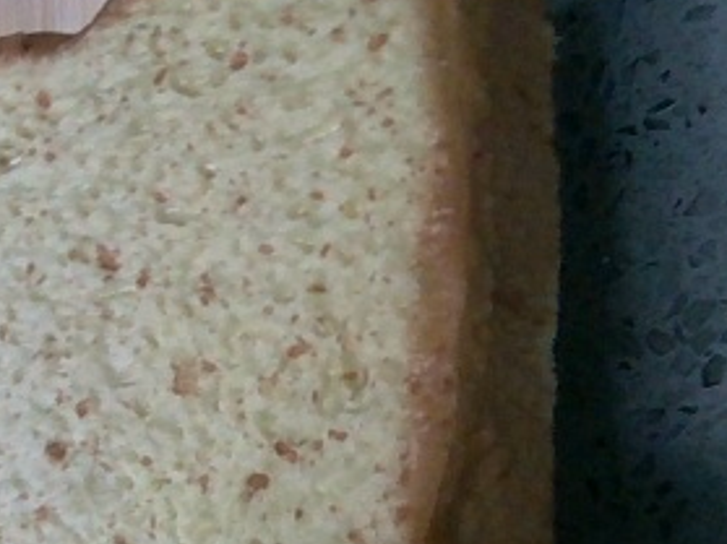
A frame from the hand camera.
less depth (the spot at pixel x=389, y=480 vs the spot at pixel x=42, y=63) = the spot at pixel x=389, y=480
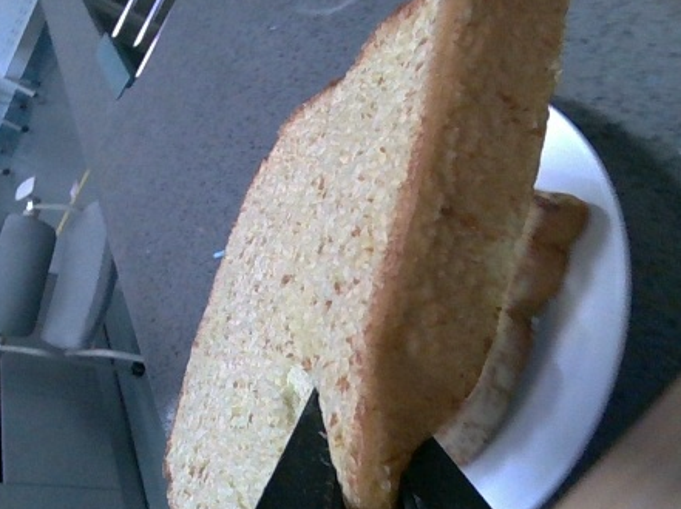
less depth (the spot at pixel x=260, y=437 vs the spot at pixel x=199, y=2) = the spot at pixel x=260, y=437
